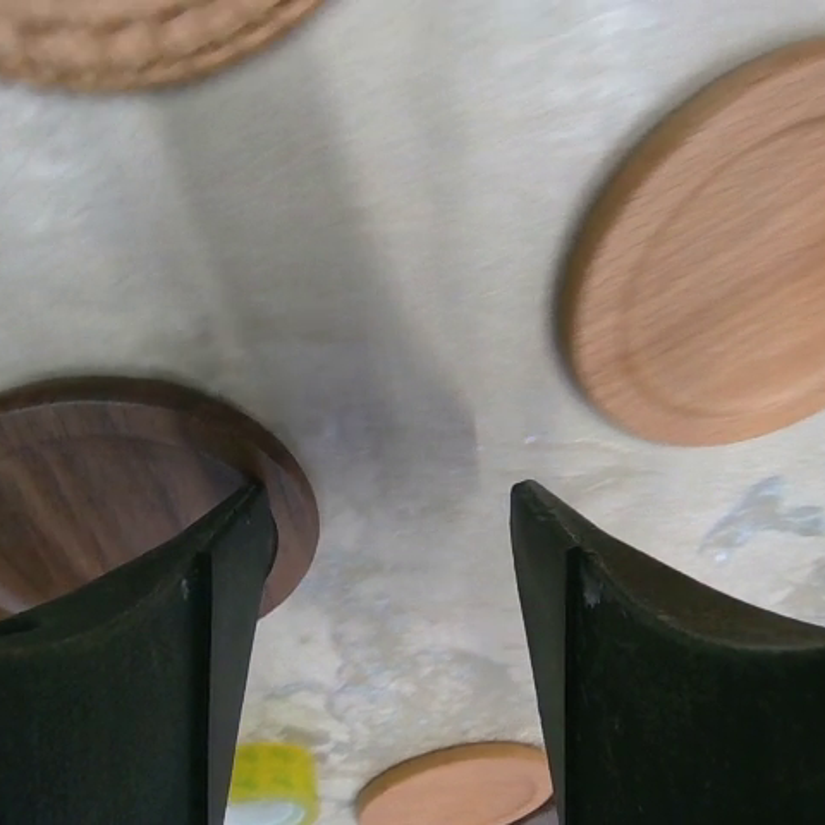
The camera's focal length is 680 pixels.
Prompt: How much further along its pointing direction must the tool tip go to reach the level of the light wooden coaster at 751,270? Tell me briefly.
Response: I'd say 27 mm.

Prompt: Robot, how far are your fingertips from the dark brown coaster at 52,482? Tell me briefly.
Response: The dark brown coaster at 52,482 is 71 mm away.

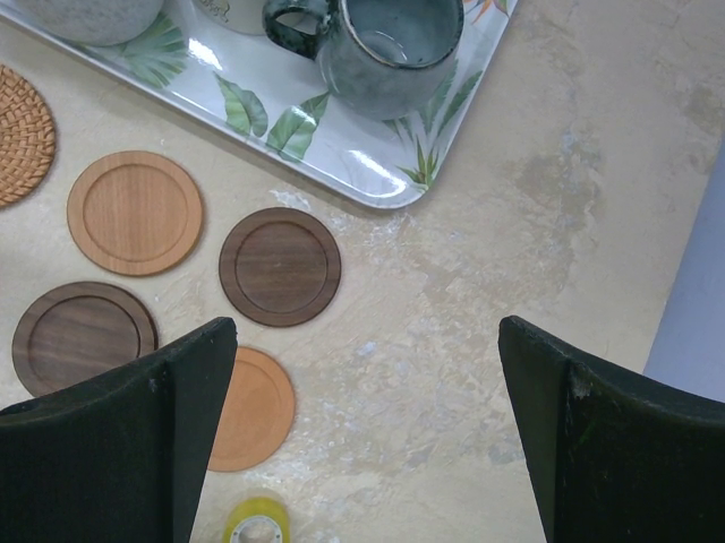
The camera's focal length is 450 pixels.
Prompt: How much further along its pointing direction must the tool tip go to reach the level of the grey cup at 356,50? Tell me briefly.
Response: I'd say 193 mm.

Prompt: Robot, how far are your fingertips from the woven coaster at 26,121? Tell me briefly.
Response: The woven coaster at 26,121 is 306 mm away.

